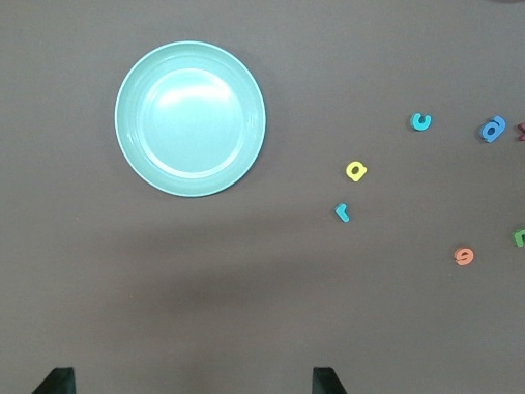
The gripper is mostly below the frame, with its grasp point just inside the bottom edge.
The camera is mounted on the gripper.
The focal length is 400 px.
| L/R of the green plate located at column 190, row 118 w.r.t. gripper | Left |
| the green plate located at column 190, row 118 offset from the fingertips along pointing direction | 39.1 centimeters |
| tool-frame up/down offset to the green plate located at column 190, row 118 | Up by 17.0 centimeters |
